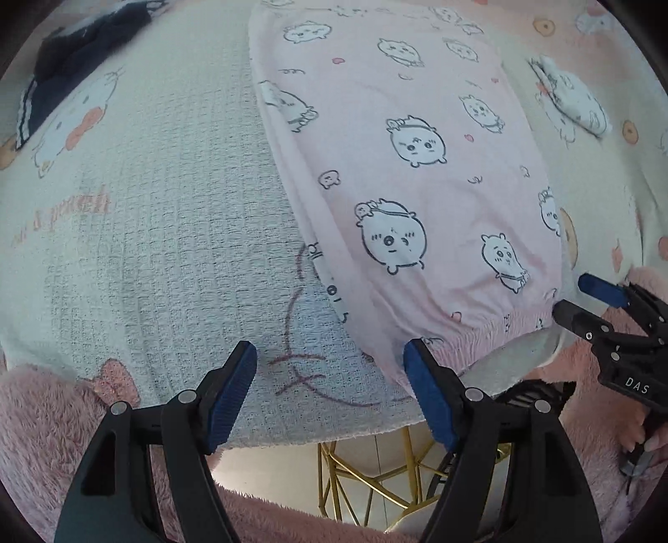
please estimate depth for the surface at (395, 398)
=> about 14.4 cm
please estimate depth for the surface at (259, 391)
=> about 13.5 cm
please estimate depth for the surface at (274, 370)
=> about 14.1 cm
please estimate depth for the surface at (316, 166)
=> about 16.0 cm
